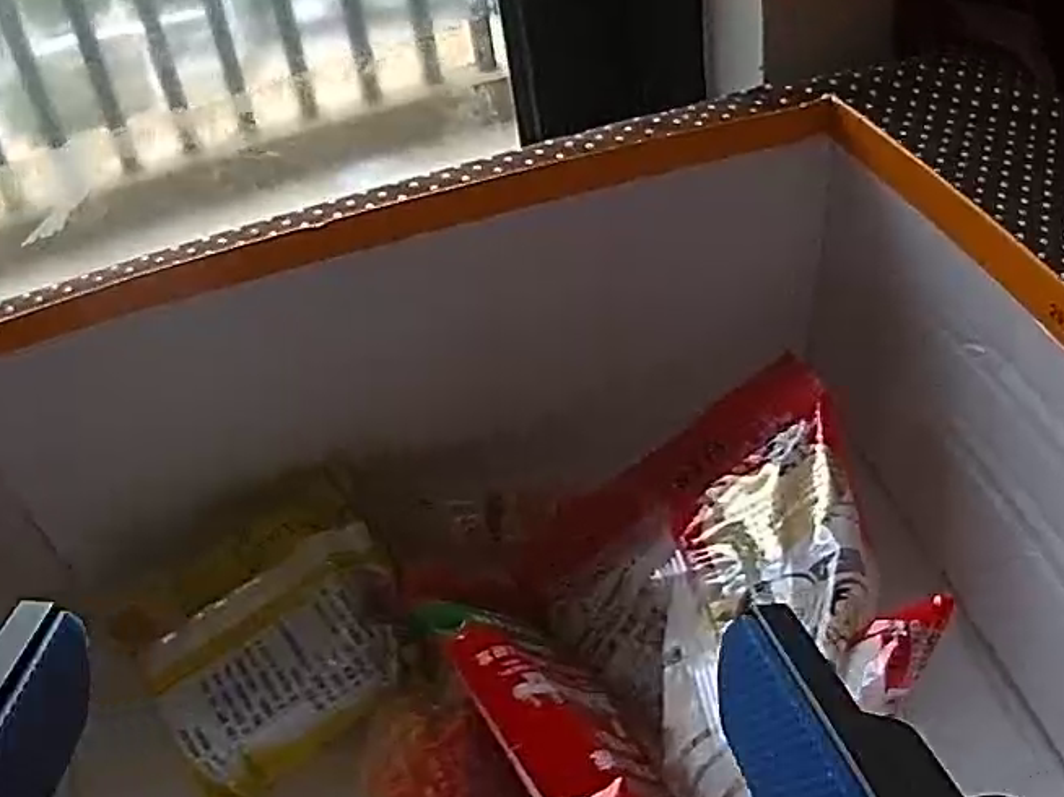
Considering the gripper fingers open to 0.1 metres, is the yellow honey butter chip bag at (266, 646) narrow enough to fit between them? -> Yep
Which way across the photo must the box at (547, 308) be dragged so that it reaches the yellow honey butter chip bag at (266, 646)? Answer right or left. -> Left
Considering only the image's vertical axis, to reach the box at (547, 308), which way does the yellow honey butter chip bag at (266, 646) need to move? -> Up
